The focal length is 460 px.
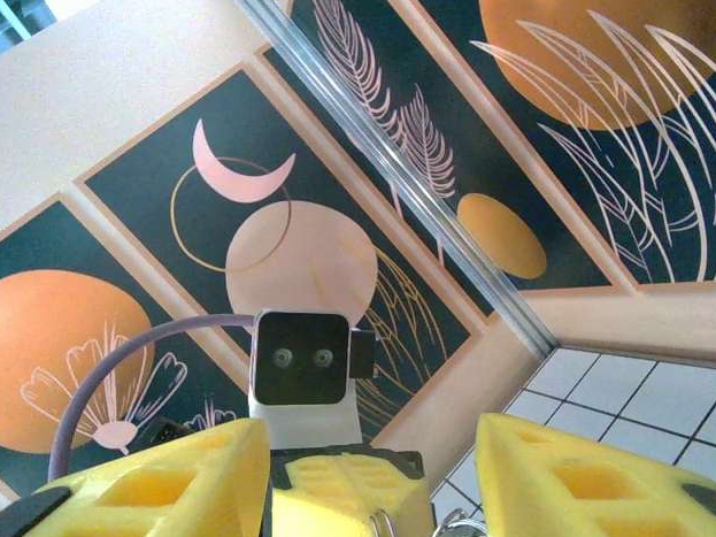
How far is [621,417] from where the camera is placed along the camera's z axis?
1.871ft

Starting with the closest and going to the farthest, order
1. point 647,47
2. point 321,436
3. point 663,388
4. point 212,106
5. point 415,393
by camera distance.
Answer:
1. point 321,436
2. point 647,47
3. point 663,388
4. point 212,106
5. point 415,393

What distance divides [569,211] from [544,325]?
32.2 centimetres

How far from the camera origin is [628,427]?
0.552 m

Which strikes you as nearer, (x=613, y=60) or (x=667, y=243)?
(x=613, y=60)

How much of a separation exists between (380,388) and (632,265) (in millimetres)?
429

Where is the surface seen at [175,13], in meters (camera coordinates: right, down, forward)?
(-0.294, -0.411, 0.730)

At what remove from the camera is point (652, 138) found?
1.378 feet

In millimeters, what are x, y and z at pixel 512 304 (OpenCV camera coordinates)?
(282, 65, 827)

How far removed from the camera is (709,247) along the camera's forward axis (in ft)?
1.490

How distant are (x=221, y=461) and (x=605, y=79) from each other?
472 mm

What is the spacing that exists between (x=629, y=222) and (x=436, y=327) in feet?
1.245

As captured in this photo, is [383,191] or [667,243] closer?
[667,243]

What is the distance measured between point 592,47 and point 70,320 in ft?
2.409

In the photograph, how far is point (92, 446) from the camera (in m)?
0.657

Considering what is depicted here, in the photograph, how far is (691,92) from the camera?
1.207 ft

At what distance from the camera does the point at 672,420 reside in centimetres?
51.4

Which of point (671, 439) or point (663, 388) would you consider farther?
point (663, 388)

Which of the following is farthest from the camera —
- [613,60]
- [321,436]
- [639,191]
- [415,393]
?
[415,393]

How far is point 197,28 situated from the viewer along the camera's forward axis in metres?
0.738

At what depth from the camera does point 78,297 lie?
666mm

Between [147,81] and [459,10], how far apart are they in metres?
0.495

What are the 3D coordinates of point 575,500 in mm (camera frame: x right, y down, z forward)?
(29, 31, 59)
